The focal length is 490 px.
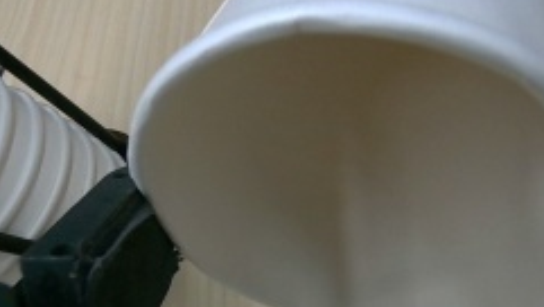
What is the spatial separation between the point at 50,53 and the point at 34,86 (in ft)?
0.48

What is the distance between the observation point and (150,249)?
83 millimetres

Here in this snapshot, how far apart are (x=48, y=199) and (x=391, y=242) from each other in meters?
0.15

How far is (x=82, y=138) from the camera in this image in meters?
0.22

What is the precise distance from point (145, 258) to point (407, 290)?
1.88 inches

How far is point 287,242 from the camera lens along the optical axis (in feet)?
0.31

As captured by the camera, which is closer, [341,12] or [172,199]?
[341,12]

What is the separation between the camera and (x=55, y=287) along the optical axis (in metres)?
0.07

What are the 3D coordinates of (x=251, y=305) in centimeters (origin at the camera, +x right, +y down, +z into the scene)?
(-0.8, 6.4, 20.6)

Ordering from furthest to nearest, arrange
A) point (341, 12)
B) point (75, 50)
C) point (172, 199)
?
point (75, 50) > point (172, 199) > point (341, 12)

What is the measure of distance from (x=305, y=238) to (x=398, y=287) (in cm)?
2.0

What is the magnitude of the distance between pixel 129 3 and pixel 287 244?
0.28m

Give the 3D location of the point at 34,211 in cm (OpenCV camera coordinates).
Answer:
(-9.0, 2.2, 19.3)

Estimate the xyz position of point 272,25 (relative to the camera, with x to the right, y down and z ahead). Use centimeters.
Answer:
(0.0, -1.4, 5.2)

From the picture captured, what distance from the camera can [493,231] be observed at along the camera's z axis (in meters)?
0.08

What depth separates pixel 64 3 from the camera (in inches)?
14.34

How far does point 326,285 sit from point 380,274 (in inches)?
0.42

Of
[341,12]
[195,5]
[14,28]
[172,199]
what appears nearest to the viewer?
[341,12]

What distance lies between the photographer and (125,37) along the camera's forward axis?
31.8 centimetres

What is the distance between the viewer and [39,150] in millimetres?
195

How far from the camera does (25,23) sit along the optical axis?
37.5 centimetres

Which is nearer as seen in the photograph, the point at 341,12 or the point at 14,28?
the point at 341,12

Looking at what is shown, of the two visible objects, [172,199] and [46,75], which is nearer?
[172,199]
